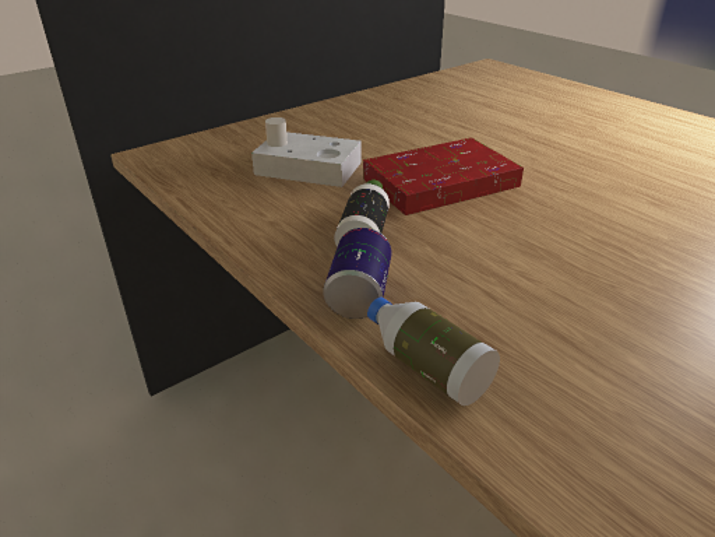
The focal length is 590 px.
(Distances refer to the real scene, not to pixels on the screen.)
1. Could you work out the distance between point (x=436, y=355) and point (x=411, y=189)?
approx. 0.413 m
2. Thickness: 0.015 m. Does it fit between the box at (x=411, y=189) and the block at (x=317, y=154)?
yes
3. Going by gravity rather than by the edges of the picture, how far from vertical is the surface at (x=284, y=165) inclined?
approx. 0°
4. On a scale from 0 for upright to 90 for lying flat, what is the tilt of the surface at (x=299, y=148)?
approx. 90°
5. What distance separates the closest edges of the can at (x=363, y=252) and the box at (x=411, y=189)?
approx. 0.169 m
